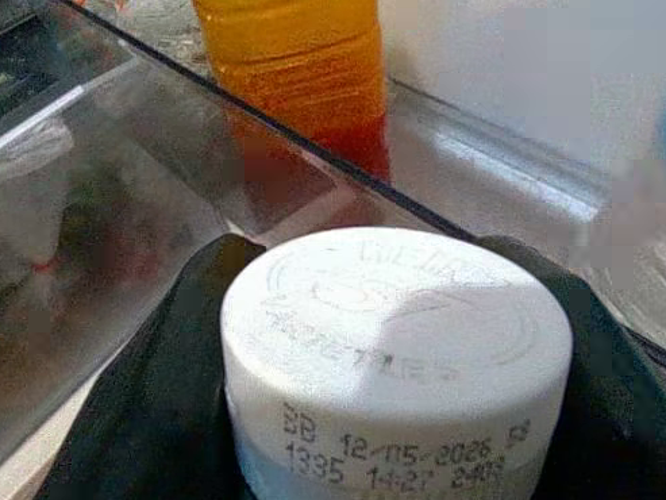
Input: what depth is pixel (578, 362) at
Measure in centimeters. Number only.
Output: 6.1
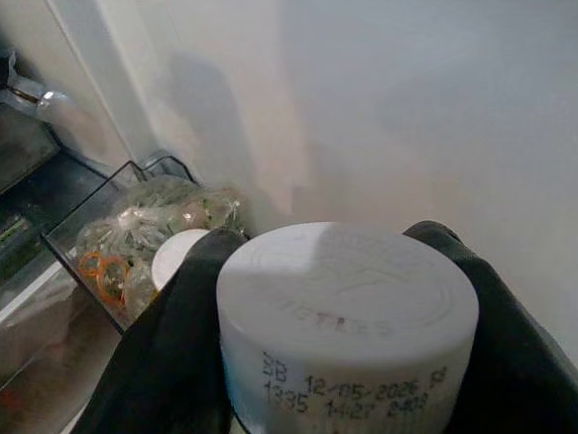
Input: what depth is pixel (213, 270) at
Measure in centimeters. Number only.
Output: 7.1
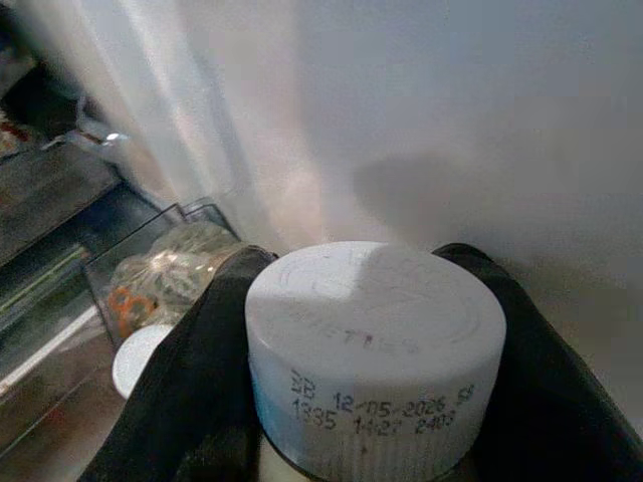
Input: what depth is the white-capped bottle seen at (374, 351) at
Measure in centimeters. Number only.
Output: 5.5
